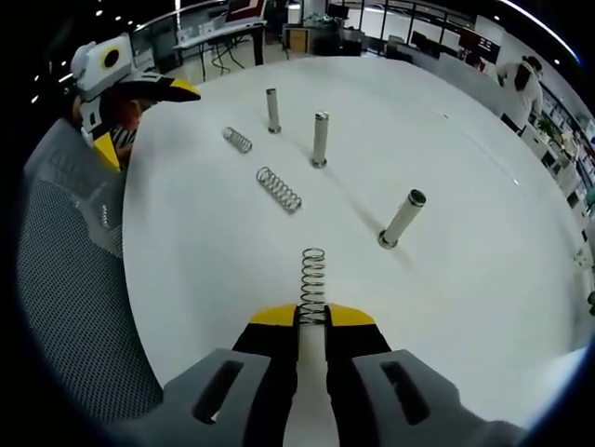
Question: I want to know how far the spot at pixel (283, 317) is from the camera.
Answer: 3.6in

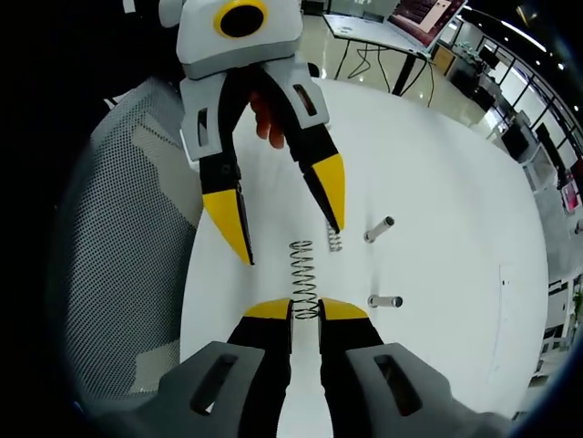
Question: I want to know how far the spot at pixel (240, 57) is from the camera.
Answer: 3.3in

